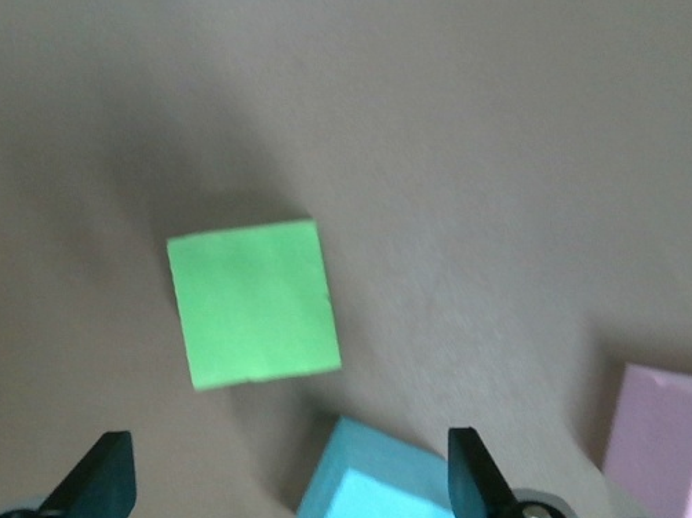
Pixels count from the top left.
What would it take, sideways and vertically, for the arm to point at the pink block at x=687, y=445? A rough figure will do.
7 inches to the right, 1 inch down
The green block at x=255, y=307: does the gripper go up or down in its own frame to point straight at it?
up
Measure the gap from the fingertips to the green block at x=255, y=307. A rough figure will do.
2 inches
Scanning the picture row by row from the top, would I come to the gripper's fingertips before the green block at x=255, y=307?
no
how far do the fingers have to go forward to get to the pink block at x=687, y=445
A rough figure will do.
2 inches
